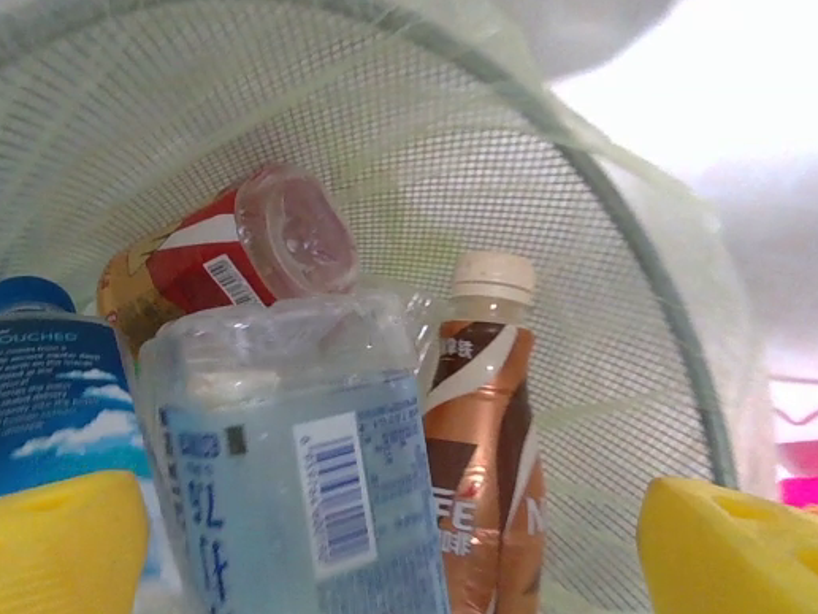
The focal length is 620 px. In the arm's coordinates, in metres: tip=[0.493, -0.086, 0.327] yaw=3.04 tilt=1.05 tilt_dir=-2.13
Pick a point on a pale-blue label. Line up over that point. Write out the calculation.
Pale-blue label: pixel (301, 522)
Where the gripper would land: (270, 517)
Error right in the image ≈ 0.006 m
Error up in the image ≈ 0.000 m
Image right, in the arm's axes = (cos(yaw), sin(yaw)) = (cos(3.04), sin(3.04)) = (-0.995, 0.101)
Image up, in the arm's axes = (-sin(yaw), cos(yaw)) = (-0.101, -0.995)
Move = error right × image right + error up × image up = 0.006 × (-0.995, 0.101) + 0.000 × (-0.101, -0.995) = (-0.006, 0.001) m
Target = tip + move = (0.493, -0.086) + (-0.006, 0.001) = (0.487, -0.085) m
Length of the move = √((-0.006)² + 0.001²) = 0.006 m
Lined up before the move (within 0.02 m)? 0.006 < 0.02, so yes
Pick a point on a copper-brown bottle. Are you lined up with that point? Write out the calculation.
Copper-brown bottle: pixel (492, 413)
Where the gripper would land: (270, 517)
Error right in the image ≈ 0.100 m
Error up in the image ≈ 0.041 m
Image right, in the arm's axes = (cos(yaw), sin(yaw)) = (cos(3.04), sin(3.04)) = (-0.995, 0.101)
Image up, in the arm's axes = (-sin(yaw), cos(yaw)) = (-0.101, -0.995)
Move = error right × image right + error up × image up = 0.100 × (-0.995, 0.101) + 0.041 × (-0.101, -0.995) = (-0.104, -0.031) m
Target = tip + move = (0.493, -0.086) + (-0.104, -0.031) = (0.389, -0.117) m
Length of the move = √((-0.104)² + (-0.031)²) = 0.109 m
Lined up (within 0.02 m)? 0.109 ≥ 0.02, so no
